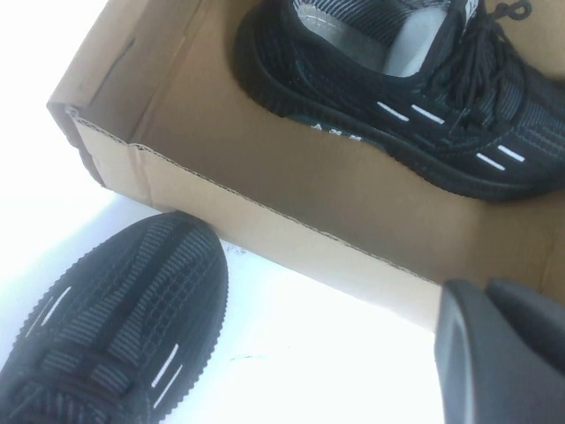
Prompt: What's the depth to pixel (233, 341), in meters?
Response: 0.338 m

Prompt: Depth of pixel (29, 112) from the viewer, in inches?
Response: 13.3 in

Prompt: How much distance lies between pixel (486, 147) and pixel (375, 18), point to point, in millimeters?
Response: 112 mm

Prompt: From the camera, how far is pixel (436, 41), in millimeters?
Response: 289 mm

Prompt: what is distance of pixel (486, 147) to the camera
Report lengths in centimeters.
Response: 34.5 cm

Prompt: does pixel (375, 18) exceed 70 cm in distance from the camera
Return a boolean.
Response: false

